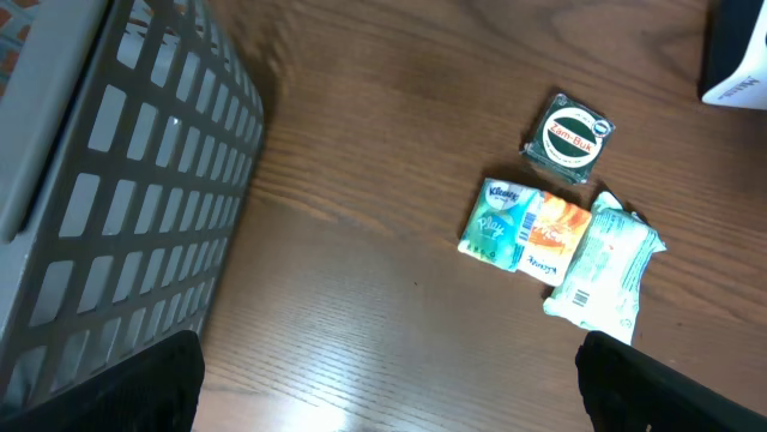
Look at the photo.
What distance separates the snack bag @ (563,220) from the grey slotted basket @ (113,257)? approx 34 cm
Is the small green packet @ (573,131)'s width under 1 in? no
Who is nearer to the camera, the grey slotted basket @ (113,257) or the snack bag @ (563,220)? The closer one is the grey slotted basket.
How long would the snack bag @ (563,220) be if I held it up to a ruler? Around 7 cm long.
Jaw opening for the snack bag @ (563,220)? Approximately 4 cm.
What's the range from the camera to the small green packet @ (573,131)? It's roughly 36 cm from the lens.
